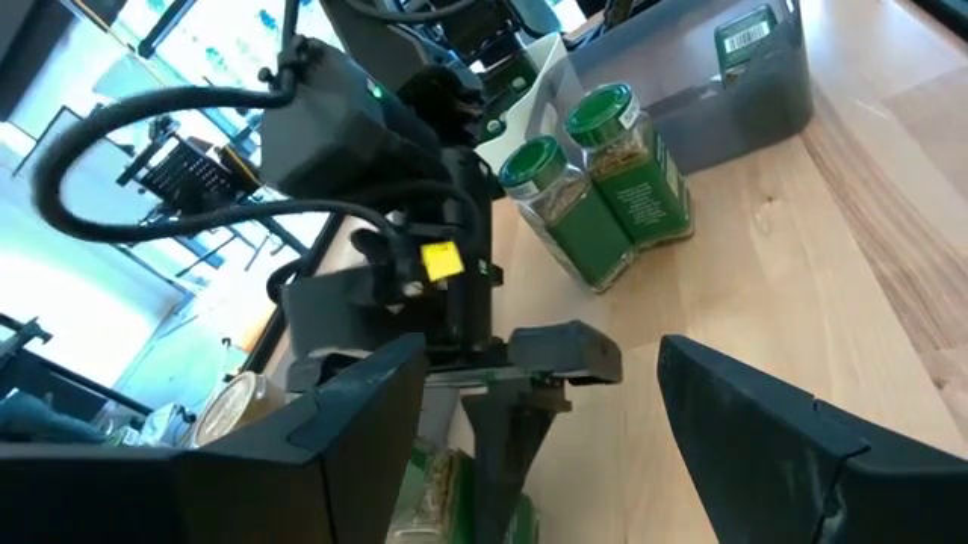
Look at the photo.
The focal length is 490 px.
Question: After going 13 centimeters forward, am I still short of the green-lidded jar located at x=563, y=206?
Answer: Yes

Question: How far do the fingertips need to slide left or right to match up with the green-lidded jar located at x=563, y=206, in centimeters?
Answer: That's 3.5 centimeters to the right.

